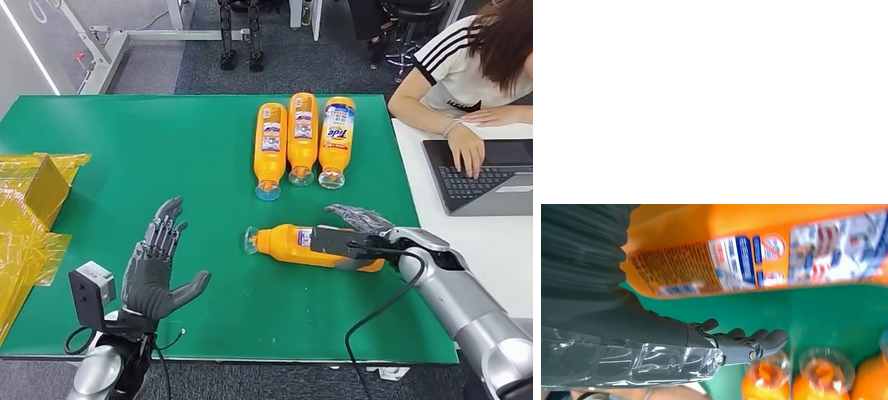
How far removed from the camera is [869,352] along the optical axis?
0.649 feet
